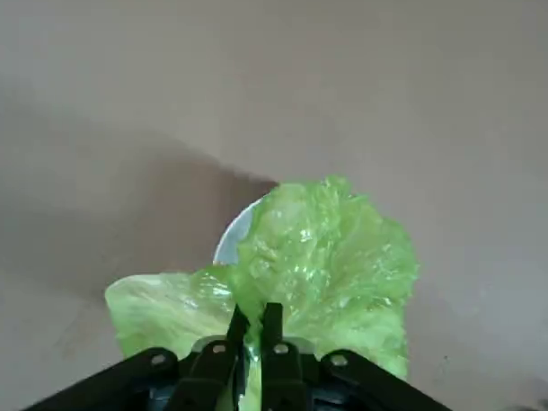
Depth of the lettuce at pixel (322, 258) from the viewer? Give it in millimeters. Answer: 154mm.
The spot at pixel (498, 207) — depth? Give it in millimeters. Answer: 362mm.
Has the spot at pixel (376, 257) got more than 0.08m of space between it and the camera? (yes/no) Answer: Yes.
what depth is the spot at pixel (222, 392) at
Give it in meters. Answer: 0.090m.
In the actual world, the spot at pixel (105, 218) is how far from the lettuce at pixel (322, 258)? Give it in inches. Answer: 6.3in.
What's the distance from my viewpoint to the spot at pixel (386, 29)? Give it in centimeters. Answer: 29.4cm.
